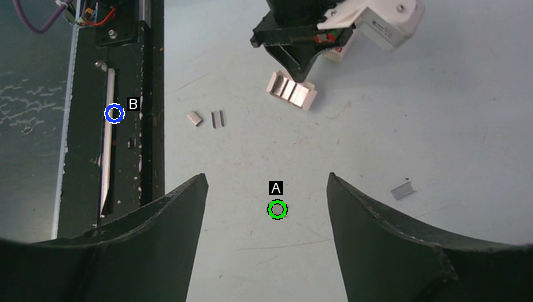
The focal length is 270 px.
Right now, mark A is 20.7 centimetres from the gripper tips.
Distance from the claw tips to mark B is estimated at 36.2 centimetres.
